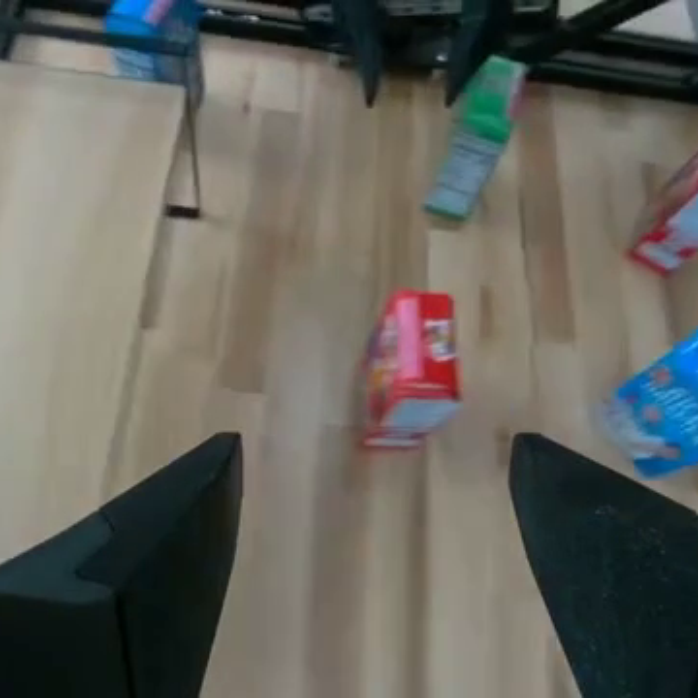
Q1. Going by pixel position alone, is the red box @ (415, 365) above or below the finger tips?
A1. Above.

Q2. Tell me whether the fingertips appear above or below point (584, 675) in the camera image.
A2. Above.

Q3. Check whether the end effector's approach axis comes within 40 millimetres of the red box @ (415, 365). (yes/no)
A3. No.

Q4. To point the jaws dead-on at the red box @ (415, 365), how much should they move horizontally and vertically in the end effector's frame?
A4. Right by 42 millimetres, then down by 80 millimetres.

